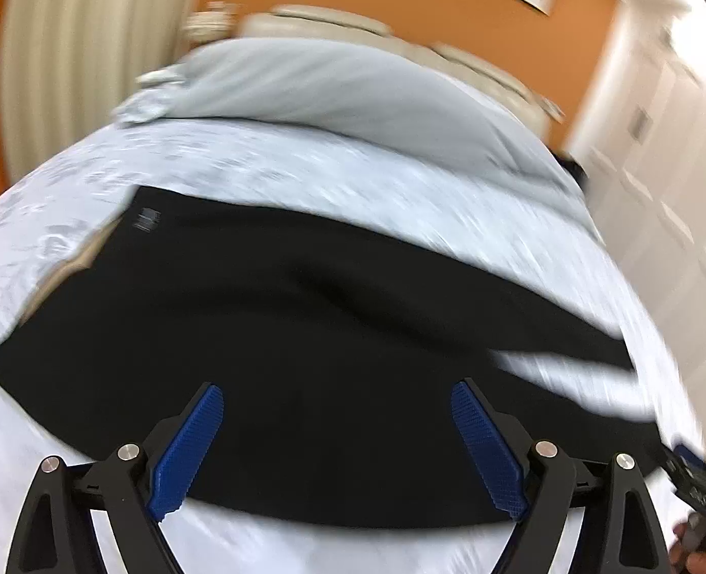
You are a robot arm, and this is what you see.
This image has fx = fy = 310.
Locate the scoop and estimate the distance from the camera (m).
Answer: can't see any scoop
What's the camera's distance to the small label in m? Round it. Digits only.
Answer: 0.32
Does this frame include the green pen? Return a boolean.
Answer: false
